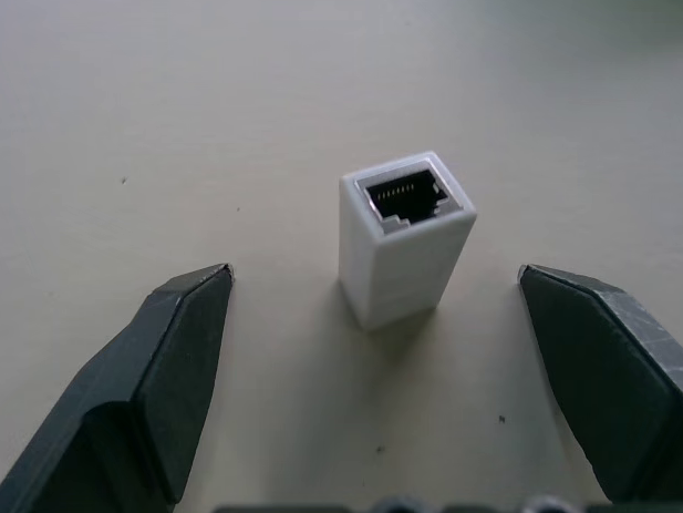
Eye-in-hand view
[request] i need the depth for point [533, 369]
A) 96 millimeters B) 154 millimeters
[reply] A
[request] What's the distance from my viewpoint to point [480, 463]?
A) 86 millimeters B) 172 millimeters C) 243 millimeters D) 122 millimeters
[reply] A
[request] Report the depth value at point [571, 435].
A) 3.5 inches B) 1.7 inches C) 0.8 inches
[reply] A
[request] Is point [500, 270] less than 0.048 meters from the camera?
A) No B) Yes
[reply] A
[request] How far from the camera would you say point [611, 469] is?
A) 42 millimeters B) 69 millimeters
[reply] B
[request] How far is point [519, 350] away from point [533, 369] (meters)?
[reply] 0.005 meters
